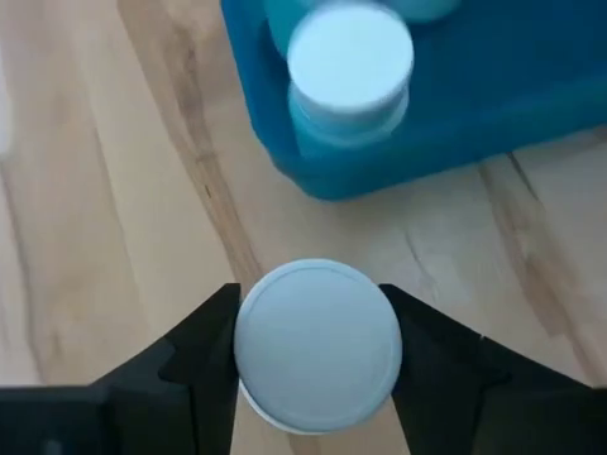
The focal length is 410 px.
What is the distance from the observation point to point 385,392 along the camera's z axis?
0.275 ft

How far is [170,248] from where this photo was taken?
7.31 inches

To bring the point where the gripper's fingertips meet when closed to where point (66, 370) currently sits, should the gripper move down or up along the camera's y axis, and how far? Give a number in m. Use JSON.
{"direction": "down", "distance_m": 0.045}

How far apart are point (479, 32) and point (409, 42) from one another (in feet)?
0.342

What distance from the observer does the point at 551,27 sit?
19.6 centimetres

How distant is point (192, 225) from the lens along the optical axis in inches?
7.39

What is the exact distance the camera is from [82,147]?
20.2 cm

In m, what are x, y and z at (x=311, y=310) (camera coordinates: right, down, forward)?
(0.002, 0.017, 0.087)

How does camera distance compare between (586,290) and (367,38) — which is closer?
(367,38)

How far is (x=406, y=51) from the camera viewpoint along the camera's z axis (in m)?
0.118

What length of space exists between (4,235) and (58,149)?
51 millimetres

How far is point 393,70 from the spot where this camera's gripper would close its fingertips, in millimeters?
69

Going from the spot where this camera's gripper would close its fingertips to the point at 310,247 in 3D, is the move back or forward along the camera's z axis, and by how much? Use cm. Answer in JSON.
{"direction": "forward", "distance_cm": 7.1}

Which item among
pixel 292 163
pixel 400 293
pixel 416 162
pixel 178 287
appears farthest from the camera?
pixel 178 287

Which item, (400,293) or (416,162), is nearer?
(400,293)

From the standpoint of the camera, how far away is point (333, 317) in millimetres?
86

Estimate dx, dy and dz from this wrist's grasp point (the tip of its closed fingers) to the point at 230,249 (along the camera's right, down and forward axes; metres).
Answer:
(-0.035, -0.010, 0.074)

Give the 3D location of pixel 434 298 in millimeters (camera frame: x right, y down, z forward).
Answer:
(53, 29, 172)

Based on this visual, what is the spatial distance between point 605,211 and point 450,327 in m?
0.136

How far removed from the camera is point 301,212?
18.5 cm

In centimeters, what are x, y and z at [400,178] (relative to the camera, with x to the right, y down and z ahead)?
(4.0, -2.0, 17.4)

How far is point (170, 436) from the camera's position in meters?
0.051

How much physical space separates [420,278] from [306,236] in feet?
0.167

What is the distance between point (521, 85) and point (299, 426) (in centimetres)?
18.0

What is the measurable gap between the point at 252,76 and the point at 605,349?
166mm

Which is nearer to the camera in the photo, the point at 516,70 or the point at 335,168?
the point at 335,168

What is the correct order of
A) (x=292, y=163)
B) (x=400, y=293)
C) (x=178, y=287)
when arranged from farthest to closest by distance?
1. (x=178, y=287)
2. (x=292, y=163)
3. (x=400, y=293)
